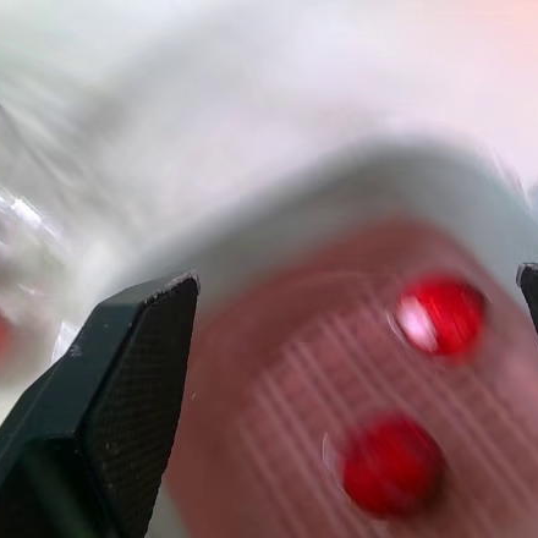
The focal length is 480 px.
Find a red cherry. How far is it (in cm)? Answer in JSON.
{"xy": [393, 465], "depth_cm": 15.4}
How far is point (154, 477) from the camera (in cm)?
7.2
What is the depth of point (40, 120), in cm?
26.5
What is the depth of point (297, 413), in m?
0.17
